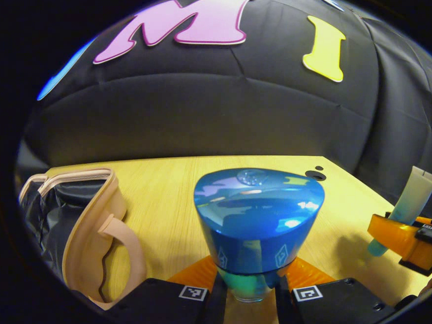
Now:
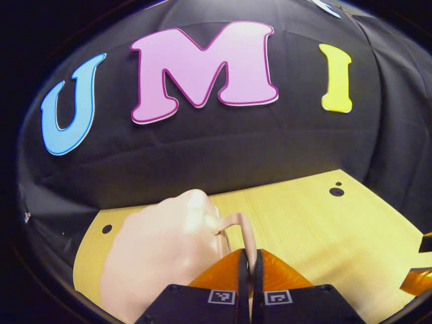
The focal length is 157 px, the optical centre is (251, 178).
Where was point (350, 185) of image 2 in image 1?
[334, 172]
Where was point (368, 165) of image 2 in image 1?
[358, 160]
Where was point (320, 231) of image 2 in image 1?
hidden
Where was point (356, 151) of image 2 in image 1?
[345, 137]
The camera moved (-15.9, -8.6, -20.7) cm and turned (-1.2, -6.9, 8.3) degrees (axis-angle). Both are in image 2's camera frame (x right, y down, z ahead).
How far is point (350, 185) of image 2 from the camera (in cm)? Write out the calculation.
Same point in image 1: (334, 172)
Lens distortion: too large to triangulate
Depth ≈ 56.0 cm
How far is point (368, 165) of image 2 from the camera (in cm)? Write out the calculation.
Same point in image 1: (358, 160)
Lens distortion: too large to triangulate
Depth ≈ 69.1 cm
